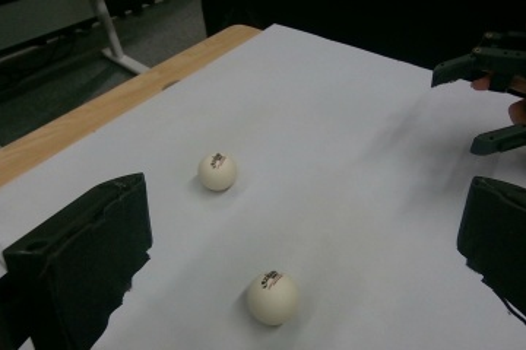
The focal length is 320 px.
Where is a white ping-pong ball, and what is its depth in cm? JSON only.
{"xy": [273, 290], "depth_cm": 23.2}
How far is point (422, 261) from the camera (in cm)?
28.9
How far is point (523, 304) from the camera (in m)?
0.070
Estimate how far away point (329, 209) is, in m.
0.328
